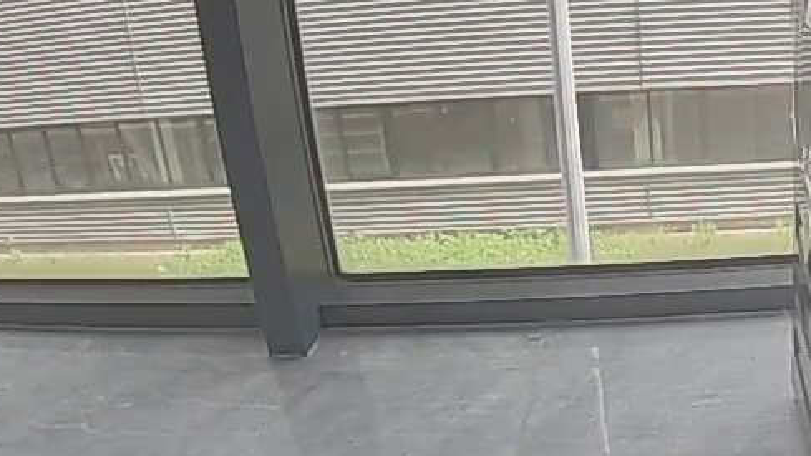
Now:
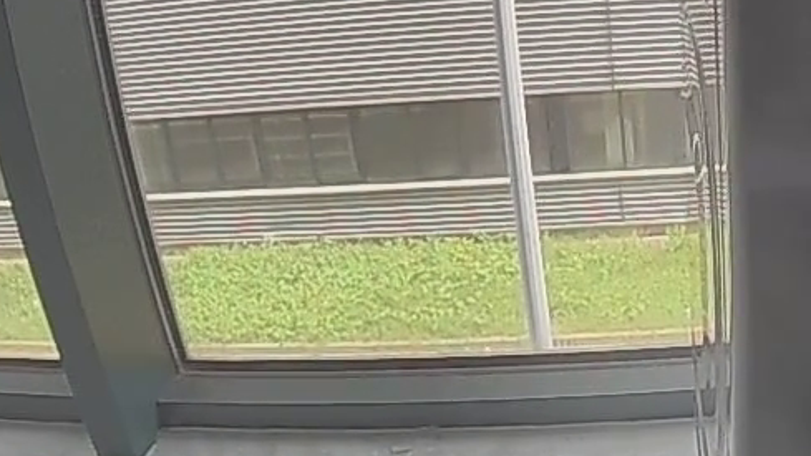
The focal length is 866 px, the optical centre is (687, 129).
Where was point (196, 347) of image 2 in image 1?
[349, 261]
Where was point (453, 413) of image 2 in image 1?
[577, 308]
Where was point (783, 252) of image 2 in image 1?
out of view
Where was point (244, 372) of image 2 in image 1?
[394, 280]
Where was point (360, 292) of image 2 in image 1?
[498, 210]
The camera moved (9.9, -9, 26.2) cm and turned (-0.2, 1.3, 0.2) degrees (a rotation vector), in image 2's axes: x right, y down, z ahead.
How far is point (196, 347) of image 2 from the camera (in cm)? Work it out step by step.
In image 1: (349, 261)
Lens distortion: too large to triangulate
Depth ≈ 110.1 cm
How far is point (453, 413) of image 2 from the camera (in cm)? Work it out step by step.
In image 1: (577, 308)
Lens distortion: too large to triangulate
Depth ≈ 105.8 cm
